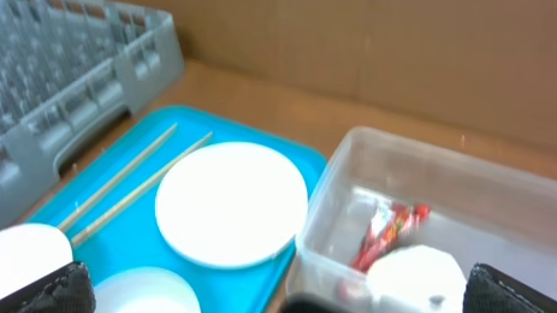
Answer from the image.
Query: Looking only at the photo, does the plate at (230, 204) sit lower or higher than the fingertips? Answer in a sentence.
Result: The plate at (230, 204) is higher in the photo.
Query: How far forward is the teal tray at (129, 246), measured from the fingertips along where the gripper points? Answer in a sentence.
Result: The approach depth from the fingertips to the teal tray at (129, 246) is about 28.7cm.
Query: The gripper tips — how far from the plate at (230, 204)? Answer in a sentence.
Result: From the fingertips, the distance to the plate at (230, 204) comes to 40.1cm.
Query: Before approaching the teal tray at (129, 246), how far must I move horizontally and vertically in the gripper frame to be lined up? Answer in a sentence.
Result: To line the gripper up with the teal tray at (129, 246) in its own frame, it should move 17.3cm left and 22.6cm down.
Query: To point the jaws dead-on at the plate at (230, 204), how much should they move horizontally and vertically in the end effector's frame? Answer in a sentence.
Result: The alignment correction needed for the plate at (230, 204) in the gripper's frame is 6.1cm left and 20.2cm down.
